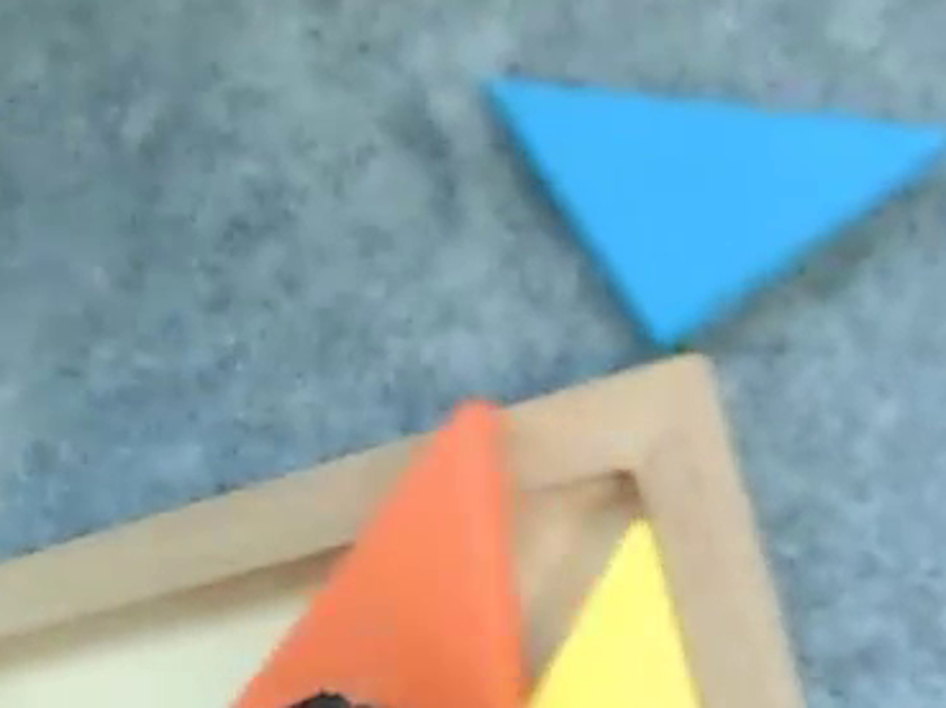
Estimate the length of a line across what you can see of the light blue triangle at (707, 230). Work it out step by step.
True size ≈ 2.6 cm
Opposite edges: (697, 327), (722, 103)
Apparent size = sqrt((722 - 697)^2 + (327 - 103)^2) = 225 px
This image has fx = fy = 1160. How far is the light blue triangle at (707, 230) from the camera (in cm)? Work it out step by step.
Distance from the camera = focal length * true size / apparent size = 1160 * 2.6 / 225 = 13.4 cm
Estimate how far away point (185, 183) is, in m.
0.17
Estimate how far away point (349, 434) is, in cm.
16.5
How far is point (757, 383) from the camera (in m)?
0.14
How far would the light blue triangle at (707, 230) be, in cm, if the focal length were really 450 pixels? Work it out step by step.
Distance from the camera = focal length * true size / apparent size = 450 * 2.6 / 225 = 5.2 cm
